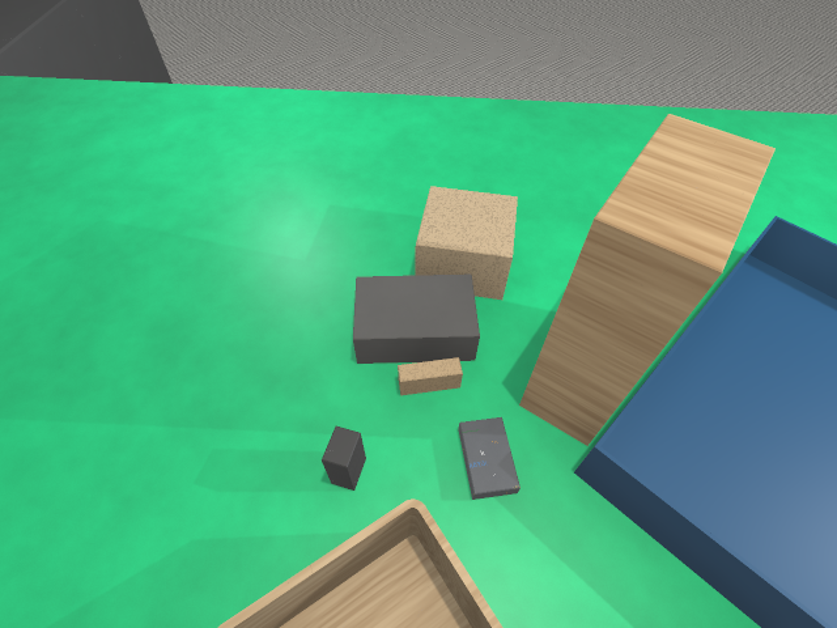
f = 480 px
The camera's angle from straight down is 37°.
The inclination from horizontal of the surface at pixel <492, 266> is 90°.
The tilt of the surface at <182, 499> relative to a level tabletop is 0°.
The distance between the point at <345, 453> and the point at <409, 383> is 10 cm.
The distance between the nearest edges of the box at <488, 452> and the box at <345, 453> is 8 cm.
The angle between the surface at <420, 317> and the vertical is 90°.
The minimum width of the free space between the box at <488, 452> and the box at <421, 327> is 7 cm.
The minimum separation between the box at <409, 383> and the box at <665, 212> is 6 cm.
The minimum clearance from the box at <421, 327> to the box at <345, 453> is 9 cm.
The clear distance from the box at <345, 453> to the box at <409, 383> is 7 cm.
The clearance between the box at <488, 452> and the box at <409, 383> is 4 cm.
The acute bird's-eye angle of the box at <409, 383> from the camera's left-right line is 9°.
